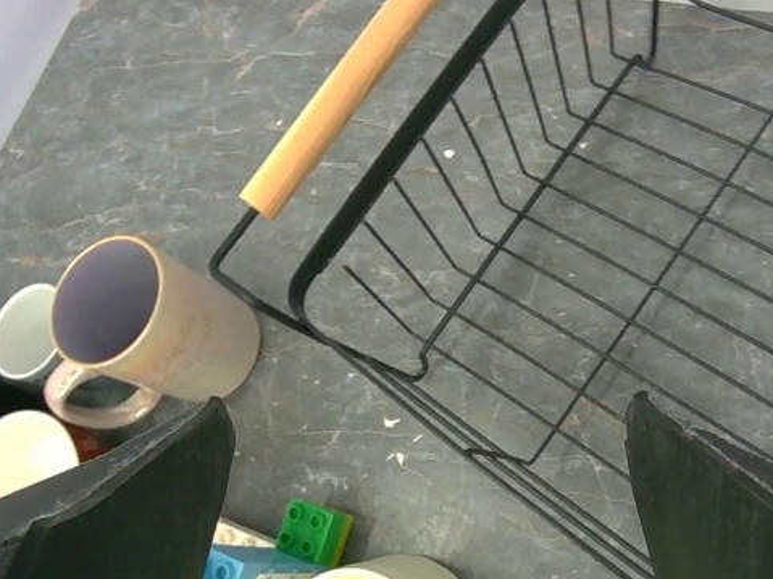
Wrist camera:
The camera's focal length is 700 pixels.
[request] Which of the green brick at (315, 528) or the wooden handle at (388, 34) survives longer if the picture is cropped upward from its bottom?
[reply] The wooden handle.
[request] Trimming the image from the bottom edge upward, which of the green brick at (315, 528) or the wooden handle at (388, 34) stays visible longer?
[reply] The wooden handle.
